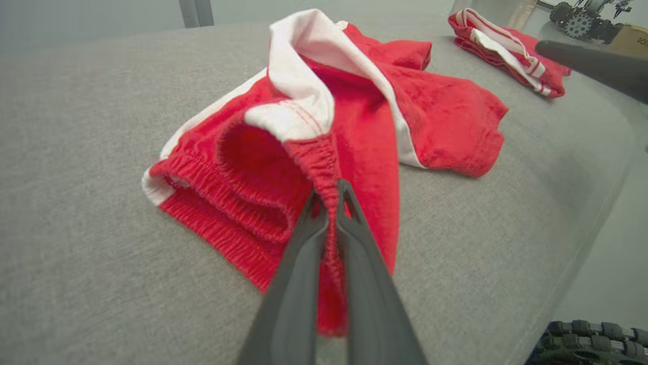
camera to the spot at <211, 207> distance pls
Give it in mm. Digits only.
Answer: 139
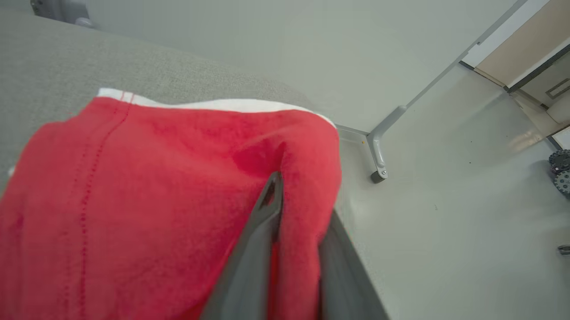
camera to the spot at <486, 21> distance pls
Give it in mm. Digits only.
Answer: 582
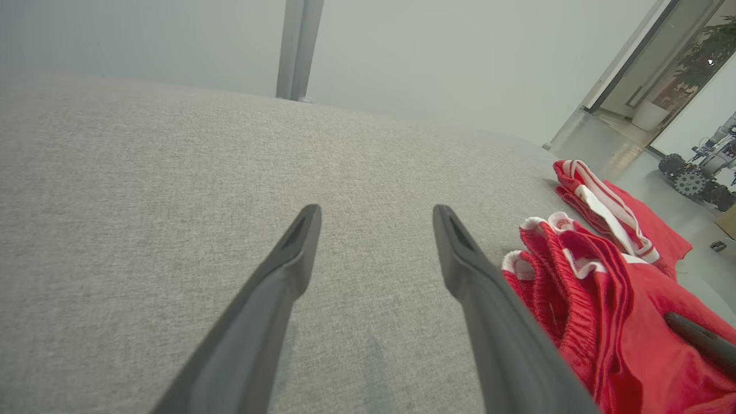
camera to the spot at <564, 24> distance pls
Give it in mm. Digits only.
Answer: 771
